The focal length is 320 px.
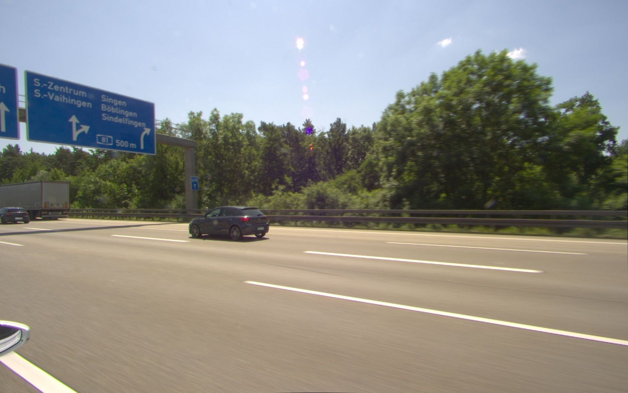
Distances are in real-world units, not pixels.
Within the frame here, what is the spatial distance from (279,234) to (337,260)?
5149 mm

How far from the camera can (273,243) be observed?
1235 cm

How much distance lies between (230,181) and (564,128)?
107ft

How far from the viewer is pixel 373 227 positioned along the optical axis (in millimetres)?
19596

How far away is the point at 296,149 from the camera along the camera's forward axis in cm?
5998

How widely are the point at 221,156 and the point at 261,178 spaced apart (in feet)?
19.1

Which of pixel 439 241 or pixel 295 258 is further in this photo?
pixel 439 241

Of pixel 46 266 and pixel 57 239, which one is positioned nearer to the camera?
pixel 46 266

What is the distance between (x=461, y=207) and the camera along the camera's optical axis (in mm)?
20666

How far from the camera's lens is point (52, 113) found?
2124 centimetres

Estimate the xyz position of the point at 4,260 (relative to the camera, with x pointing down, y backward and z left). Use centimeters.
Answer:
(152, -873, 841)

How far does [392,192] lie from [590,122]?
13.6 metres

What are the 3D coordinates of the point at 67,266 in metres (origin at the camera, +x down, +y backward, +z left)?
(1.51, -7.95, 6.10)

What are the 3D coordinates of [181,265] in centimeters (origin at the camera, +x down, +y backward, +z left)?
(151, -806, 334)

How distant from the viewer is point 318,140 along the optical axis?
2376 inches

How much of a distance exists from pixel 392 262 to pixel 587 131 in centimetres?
2004

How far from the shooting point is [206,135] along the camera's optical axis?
127 ft

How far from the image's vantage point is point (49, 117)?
21.1m

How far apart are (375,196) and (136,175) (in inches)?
1483

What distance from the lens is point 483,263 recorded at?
8082 millimetres

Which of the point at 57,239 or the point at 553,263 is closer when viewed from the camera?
the point at 553,263

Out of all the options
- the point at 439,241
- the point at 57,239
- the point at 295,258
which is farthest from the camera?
the point at 57,239

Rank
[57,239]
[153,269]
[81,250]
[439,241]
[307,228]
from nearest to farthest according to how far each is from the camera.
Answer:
[153,269]
[81,250]
[439,241]
[57,239]
[307,228]
